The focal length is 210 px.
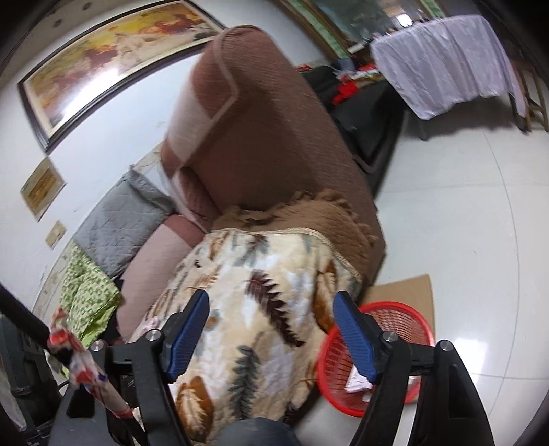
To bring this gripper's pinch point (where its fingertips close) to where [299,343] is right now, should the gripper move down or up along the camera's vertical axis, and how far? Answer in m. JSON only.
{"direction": "down", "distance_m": 0.185}

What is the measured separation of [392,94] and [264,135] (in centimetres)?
163.8

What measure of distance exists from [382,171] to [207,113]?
1131 mm

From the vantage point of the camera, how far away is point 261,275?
448 mm

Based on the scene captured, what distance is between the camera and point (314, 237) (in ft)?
1.469

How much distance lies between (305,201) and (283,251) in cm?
15.4

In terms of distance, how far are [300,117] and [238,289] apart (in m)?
0.438

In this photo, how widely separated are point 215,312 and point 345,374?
32.1 cm

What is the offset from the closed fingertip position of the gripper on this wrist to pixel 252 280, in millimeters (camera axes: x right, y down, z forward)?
(-41, 58, 324)

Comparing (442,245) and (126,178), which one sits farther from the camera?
(126,178)

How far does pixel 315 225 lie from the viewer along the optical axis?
46.5 cm

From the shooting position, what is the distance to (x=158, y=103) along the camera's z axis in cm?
110.5

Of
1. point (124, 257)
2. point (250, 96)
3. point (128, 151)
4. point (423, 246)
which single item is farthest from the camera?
point (128, 151)

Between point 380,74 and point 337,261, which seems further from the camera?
point 380,74

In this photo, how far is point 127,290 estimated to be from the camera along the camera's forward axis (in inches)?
32.89

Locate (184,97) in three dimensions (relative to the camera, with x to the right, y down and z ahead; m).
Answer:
(-0.267, -0.433, 0.510)

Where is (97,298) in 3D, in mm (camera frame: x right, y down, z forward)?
(-832, 295, 726)

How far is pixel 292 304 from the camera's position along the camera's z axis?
1.312ft

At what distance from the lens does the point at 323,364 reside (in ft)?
1.065

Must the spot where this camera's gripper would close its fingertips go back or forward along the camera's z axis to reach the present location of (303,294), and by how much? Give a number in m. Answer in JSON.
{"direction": "forward", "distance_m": 0.283}

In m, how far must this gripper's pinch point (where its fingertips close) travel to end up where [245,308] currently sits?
0.304

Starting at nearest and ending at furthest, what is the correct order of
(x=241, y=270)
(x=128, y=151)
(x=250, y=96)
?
(x=250, y=96) → (x=241, y=270) → (x=128, y=151)

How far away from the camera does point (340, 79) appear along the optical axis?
5.602ft

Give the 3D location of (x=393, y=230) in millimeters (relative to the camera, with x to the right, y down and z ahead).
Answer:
(542, -29, 822)

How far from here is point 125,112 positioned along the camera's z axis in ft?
3.203

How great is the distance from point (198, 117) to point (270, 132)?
238 mm
